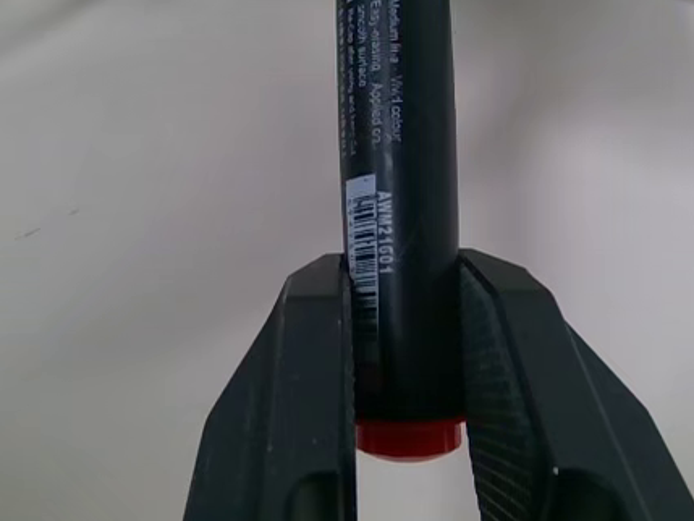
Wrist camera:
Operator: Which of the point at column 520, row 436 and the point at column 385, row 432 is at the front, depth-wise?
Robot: point at column 520, row 436
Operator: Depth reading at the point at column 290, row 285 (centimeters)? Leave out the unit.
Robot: 8.1
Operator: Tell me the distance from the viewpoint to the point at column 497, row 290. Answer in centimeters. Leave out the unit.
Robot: 7.9
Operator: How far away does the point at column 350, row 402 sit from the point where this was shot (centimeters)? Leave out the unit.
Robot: 6.8
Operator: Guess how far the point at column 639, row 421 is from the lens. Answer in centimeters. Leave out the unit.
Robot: 6.4
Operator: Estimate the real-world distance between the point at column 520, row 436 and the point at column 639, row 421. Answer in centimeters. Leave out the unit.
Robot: 1.2
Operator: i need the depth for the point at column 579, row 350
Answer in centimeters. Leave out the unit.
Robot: 7.0
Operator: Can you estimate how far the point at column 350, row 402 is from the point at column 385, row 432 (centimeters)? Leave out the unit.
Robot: 2.0
